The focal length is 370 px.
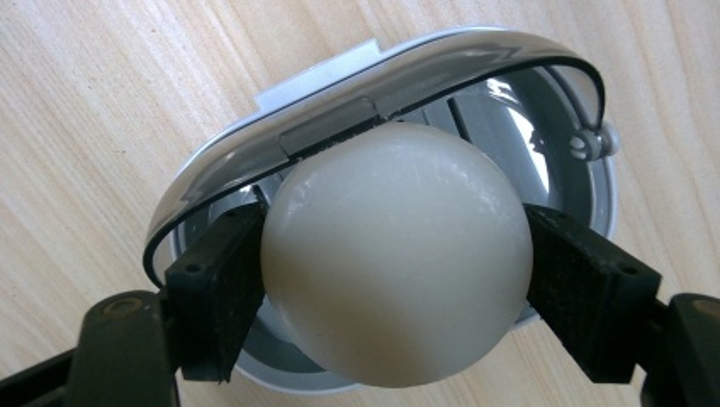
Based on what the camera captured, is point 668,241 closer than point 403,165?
No

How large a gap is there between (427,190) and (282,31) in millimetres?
92

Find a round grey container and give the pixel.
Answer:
[551, 128]

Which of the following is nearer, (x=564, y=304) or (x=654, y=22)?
(x=564, y=304)

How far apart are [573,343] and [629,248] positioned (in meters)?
0.11

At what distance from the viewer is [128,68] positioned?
5.30 inches

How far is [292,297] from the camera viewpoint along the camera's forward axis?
8.3cm

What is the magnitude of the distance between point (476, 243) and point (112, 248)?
149 mm

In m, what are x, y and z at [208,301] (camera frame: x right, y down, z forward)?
(-0.027, 0.017, 0.065)

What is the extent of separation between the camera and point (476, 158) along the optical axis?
81mm

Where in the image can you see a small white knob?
(585, 143)

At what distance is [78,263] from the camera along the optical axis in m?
0.16

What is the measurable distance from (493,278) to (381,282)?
2.5cm

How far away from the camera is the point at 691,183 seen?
153 mm

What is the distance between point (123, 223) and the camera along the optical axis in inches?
5.94

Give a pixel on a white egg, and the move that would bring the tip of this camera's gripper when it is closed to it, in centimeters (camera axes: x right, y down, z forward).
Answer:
(394, 255), offset (-0.1, 0.5, -3.4)

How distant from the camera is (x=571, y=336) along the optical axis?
0.08 m

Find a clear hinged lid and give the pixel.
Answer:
[374, 77]

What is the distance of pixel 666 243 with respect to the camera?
160mm

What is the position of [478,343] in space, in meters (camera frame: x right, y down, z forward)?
(0.027, 0.032, 0.085)

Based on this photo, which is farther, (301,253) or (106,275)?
(106,275)
